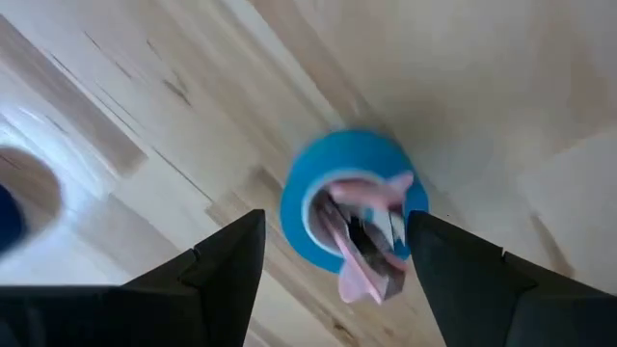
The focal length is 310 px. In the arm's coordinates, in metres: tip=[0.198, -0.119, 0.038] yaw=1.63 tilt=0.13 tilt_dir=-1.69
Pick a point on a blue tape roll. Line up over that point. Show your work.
Blue tape roll: pixel (352, 150)
Going straight down, the gripper lands at: (341, 206)
Error right in the image ≈ 0.003 m
Error up in the image ≈ 0.021 m
Image right, in the arm's axes = (cos(yaw), sin(yaw)) = (cos(1.63), sin(1.63)) = (-0.059, 0.998)
Image up, in the arm's axes = (-sin(yaw), cos(yaw)) = (-0.998, -0.059)
Move = error right × image right + error up × image up = 0.003 × (-0.059, 0.998) + 0.021 × (-0.998, -0.059) = (-0.021, 0.002) m
Goal = tip + move = (0.198, -0.119) + (-0.021, 0.002) = (0.177, -0.117) m
Distance to move = √((-0.021)² + 0.002²) = 0.021 m
Lined up before moving (within 0.02 m)? 0.021 ≥ 0.02, so no
